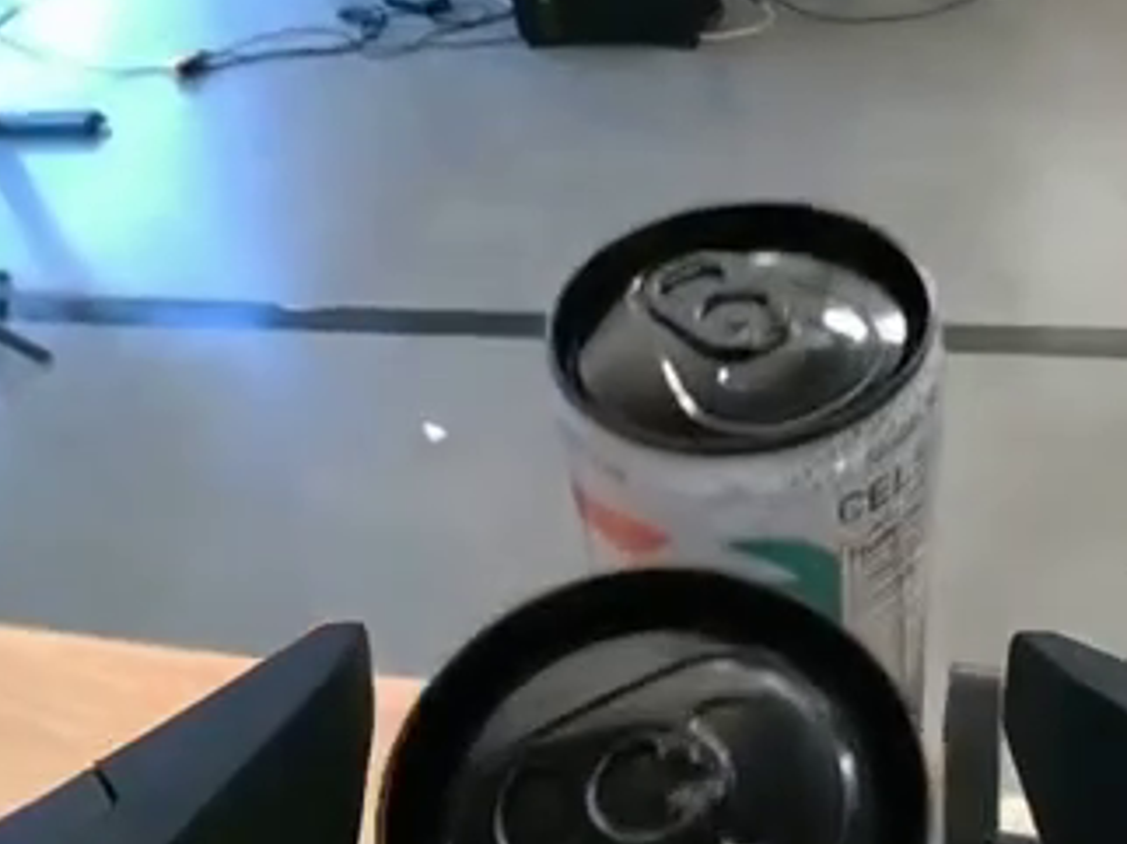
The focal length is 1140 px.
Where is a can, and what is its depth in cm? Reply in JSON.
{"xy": [747, 320], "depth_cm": 15.7}
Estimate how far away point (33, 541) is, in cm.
186.2
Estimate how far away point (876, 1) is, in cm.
269.9
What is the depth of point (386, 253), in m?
2.29
